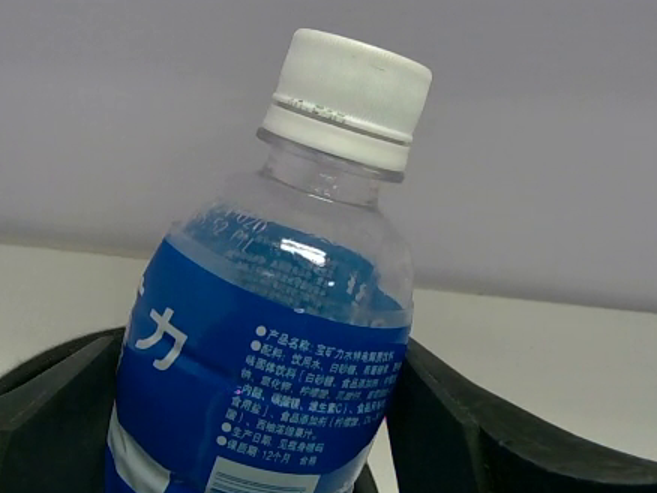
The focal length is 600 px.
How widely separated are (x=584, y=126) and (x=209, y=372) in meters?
0.402

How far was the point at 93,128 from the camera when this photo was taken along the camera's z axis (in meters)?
0.504

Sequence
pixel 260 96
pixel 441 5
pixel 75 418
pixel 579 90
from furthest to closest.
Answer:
1. pixel 260 96
2. pixel 579 90
3. pixel 441 5
4. pixel 75 418

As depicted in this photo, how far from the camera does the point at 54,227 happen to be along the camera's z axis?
0.620 metres

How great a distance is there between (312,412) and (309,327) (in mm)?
17

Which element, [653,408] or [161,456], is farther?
[653,408]

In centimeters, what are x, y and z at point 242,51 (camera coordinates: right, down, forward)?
(-6.3, -14.0, 42.9)

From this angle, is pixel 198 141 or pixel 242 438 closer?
pixel 242 438

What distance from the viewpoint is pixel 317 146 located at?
115 mm

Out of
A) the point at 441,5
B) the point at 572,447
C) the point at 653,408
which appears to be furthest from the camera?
the point at 653,408

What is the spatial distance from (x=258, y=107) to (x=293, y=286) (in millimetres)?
380

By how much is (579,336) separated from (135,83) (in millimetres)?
435

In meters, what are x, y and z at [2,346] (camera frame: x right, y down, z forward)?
(-0.317, 0.097, 0.543)

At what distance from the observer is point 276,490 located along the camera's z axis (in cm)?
11.1

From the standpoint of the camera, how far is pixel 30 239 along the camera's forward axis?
0.643 metres

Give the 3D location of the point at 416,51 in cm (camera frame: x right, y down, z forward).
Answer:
(5.8, -13.1, 41.1)

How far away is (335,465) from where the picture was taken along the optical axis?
11.5 centimetres

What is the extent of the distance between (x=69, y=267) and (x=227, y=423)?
56.5 cm

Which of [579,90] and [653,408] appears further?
[653,408]

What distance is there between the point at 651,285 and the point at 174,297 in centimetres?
53.8

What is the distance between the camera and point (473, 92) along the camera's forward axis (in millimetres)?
428

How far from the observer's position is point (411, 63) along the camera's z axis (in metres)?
0.115

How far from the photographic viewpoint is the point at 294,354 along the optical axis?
10.4 centimetres
